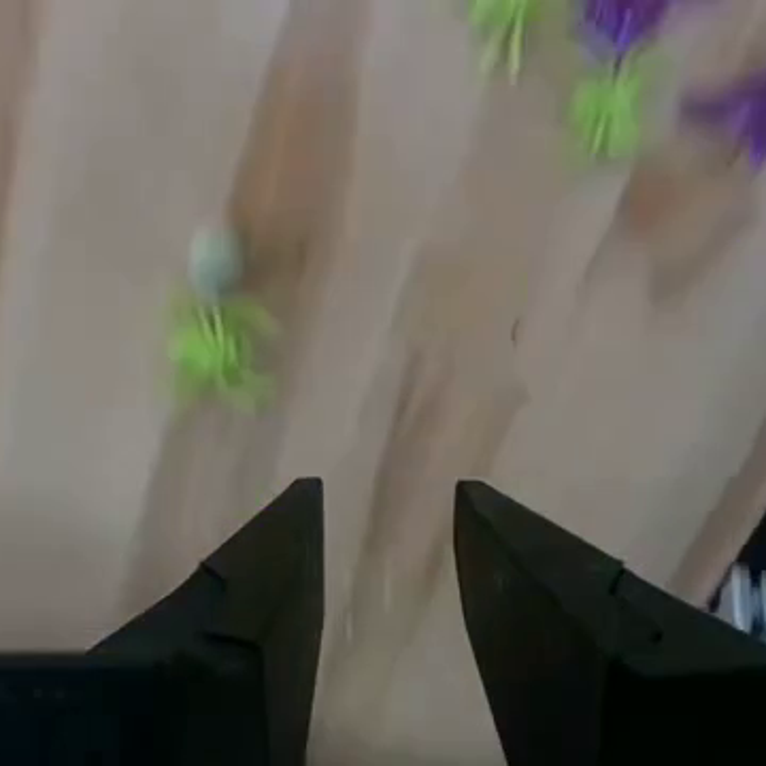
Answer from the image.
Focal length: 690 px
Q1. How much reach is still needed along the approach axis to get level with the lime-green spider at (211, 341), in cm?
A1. Roughly 6.2 cm ahead of the tips.

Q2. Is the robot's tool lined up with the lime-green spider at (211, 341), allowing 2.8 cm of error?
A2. no

